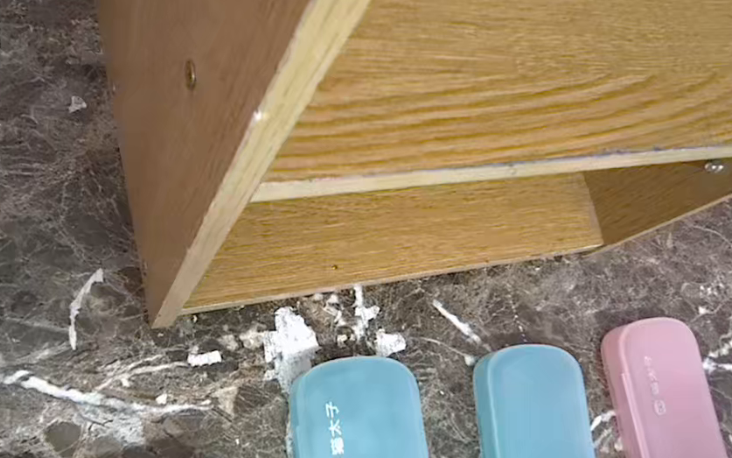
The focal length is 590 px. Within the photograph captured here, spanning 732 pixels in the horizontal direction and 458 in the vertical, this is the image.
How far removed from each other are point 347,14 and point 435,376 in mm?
291

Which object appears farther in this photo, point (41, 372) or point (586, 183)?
point (586, 183)

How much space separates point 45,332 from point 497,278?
0.286m

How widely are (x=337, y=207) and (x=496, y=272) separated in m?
0.130

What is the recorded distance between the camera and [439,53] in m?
0.206

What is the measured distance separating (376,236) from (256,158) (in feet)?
0.695

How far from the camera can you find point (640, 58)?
250mm

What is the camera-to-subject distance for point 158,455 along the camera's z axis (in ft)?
0.915

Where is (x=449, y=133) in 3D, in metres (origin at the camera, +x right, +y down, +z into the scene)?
(0.025, -0.027, 0.198)

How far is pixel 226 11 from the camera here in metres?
0.142

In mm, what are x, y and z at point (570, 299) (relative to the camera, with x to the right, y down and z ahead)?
(142, 51, 437)

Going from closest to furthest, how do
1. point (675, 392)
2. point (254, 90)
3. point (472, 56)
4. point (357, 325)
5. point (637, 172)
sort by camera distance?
point (254, 90)
point (472, 56)
point (357, 325)
point (637, 172)
point (675, 392)

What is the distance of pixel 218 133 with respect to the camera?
0.155 metres

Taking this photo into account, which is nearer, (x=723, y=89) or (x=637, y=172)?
(x=723, y=89)

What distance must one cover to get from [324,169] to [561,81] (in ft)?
0.332

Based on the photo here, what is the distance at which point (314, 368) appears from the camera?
0.318m

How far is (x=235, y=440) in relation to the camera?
299 millimetres

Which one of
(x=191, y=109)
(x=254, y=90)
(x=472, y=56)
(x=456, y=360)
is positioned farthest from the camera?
(x=456, y=360)

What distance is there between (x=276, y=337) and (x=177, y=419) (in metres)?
0.071

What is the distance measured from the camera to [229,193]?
16.4 cm

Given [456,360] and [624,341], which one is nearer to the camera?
[456,360]

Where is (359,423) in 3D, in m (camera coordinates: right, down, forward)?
(-0.005, 0.101, 0.313)

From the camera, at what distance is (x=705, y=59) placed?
0.268 m
